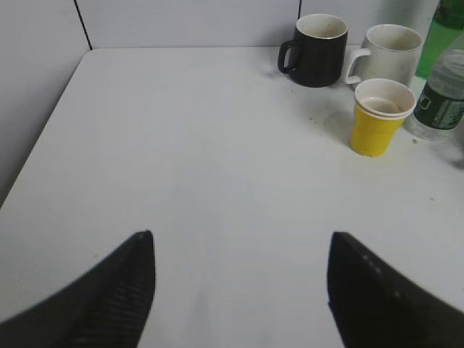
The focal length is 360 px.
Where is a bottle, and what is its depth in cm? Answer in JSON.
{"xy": [438, 110], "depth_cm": 46.7}
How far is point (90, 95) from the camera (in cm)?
57.8
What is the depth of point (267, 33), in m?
0.669
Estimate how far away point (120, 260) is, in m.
0.093
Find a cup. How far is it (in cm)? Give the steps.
Location: (317, 45)
Edges: (282, 45), (344, 54)
Size in the image = sqrt((344 - 282)^2 + (54 - 45)^2) = 63 px
Real size: about 10.0 cm
Depth = focal length * real size / size in the image = 360 * 10.0 / 63 = 57.1 cm
